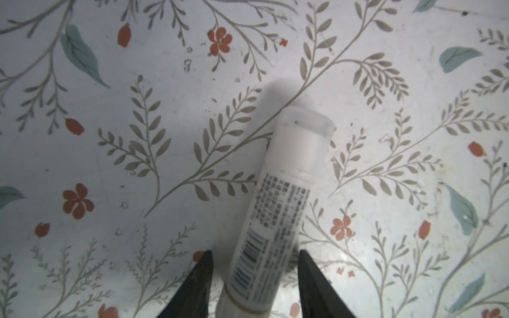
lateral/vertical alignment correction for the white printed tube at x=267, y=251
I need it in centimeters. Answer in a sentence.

Getting the TCP in line with the white printed tube at x=267, y=251 takes 0.6 cm to the right and 2.0 cm up.

